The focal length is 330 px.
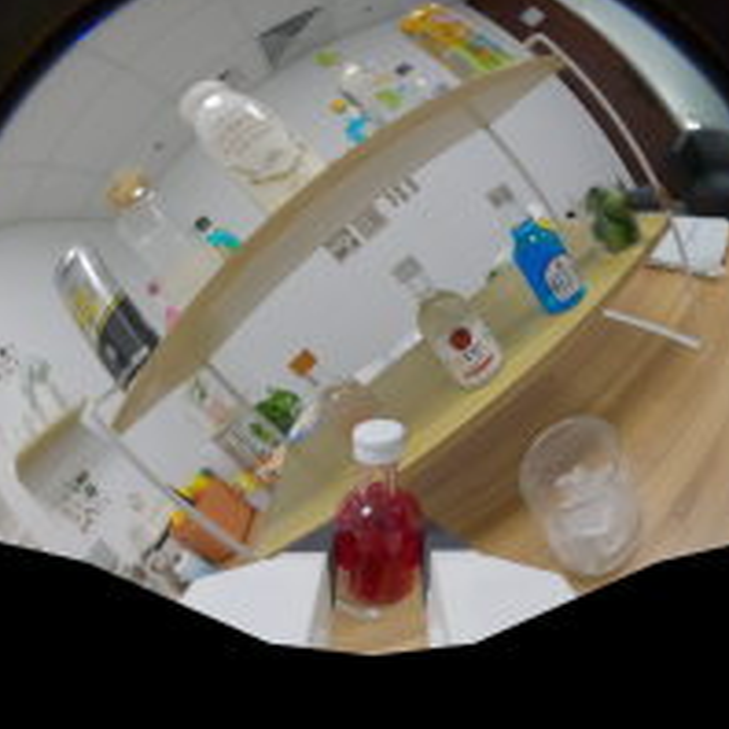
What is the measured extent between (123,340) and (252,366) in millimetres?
1968

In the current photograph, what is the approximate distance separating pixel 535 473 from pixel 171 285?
0.846 feet

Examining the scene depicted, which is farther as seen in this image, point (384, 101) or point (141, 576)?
point (141, 576)

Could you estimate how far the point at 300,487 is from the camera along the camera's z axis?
0.296 meters

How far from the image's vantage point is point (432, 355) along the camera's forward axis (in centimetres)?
32.0

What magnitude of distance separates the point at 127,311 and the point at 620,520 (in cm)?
36.0

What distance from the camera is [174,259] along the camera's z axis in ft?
0.581

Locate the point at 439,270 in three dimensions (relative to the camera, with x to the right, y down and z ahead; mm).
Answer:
(471, -591, 1924)

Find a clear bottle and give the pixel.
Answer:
(451, 333)

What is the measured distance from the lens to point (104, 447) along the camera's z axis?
80.0cm

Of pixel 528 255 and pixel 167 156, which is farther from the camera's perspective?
pixel 167 156

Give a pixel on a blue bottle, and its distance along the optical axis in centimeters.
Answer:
[546, 266], 18.4 centimeters

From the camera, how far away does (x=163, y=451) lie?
1.058 meters

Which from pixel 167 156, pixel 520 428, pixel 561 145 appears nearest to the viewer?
pixel 520 428

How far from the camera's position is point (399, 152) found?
7.11 inches

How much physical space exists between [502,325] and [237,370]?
194.2cm

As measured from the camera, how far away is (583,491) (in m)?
0.177

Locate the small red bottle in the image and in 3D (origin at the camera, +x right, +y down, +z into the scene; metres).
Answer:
(377, 539), at (0.004, 0.061, 0.100)

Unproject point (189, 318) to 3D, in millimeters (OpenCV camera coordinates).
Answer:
(-104, -27, 170)

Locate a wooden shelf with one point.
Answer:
(366, 182)

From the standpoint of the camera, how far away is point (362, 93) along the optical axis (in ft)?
0.495

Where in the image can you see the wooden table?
[697, 414]
